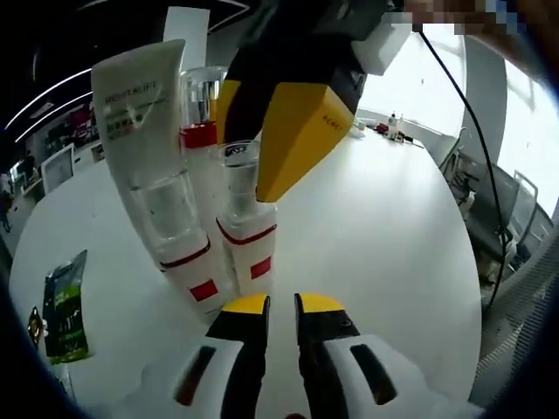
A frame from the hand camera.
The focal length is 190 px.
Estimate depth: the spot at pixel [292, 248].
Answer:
191 mm
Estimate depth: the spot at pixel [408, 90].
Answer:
1373 mm
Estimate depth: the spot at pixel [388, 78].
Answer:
1447 mm
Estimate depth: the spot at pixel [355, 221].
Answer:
233 mm
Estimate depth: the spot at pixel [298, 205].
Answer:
258 mm
